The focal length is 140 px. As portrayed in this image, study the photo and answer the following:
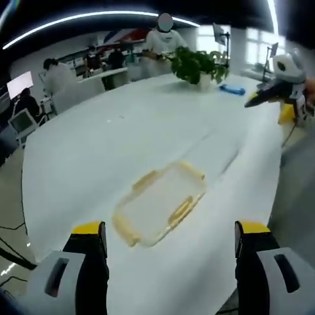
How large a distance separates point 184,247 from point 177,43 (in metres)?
1.874

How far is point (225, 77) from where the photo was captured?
2.467ft

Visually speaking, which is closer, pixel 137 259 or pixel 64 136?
pixel 137 259

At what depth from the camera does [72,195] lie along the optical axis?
0.288 m

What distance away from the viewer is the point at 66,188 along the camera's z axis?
306mm

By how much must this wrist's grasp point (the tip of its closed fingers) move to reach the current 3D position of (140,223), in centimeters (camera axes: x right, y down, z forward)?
(-4.2, 7.0, 10.7)

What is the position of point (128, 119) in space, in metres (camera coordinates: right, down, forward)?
(-0.118, -0.149, 0.534)

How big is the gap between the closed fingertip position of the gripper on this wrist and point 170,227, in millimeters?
121

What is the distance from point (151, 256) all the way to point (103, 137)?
1.309 feet

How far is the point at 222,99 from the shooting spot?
650 mm

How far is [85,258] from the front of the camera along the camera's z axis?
0.055m

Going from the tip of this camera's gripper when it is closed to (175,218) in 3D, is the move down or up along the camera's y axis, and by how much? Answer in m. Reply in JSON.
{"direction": "down", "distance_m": 0.053}

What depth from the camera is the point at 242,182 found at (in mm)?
269

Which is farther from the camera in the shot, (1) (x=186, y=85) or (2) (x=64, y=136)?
(1) (x=186, y=85)

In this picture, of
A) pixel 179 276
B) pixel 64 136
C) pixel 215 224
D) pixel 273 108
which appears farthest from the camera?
pixel 273 108

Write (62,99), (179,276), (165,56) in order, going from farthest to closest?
1. (165,56)
2. (62,99)
3. (179,276)

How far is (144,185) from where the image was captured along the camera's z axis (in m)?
0.290

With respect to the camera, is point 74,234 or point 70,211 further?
point 70,211

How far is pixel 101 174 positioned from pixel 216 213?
278 millimetres

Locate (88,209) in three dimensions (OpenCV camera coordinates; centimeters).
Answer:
(-15.0, 11.0, 26.0)

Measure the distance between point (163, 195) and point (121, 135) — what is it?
0.269 m

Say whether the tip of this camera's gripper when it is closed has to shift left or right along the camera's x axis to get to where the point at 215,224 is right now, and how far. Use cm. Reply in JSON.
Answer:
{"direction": "right", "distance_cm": 9.2}

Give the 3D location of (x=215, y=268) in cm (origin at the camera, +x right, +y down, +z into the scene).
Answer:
(8.6, 17.8, 15.5)

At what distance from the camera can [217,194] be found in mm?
258

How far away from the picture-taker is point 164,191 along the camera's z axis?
278mm

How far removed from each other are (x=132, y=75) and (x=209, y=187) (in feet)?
9.135

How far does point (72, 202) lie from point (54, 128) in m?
0.577
